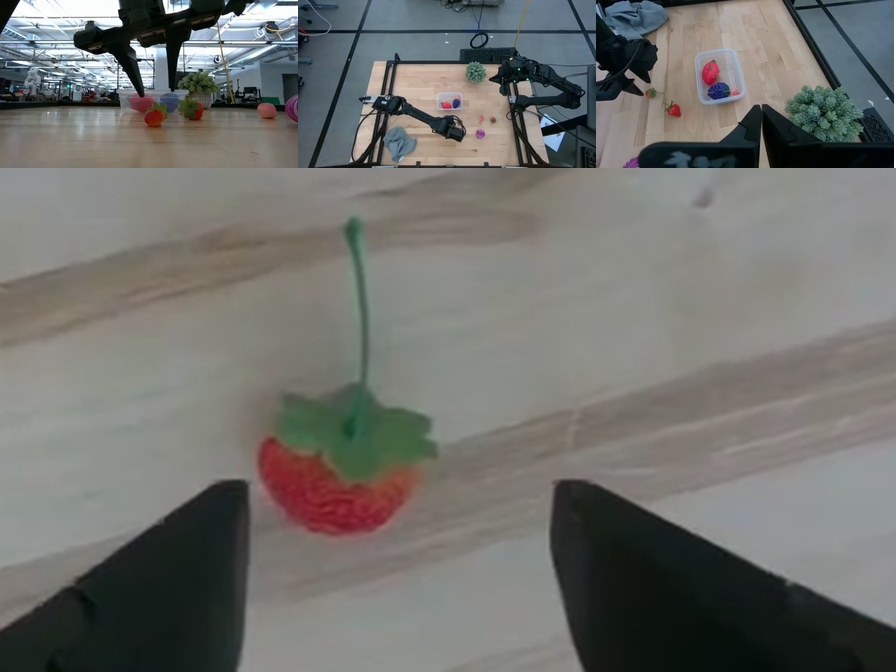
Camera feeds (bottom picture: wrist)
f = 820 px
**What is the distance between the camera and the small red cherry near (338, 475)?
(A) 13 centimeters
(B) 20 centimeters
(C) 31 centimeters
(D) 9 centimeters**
(A)

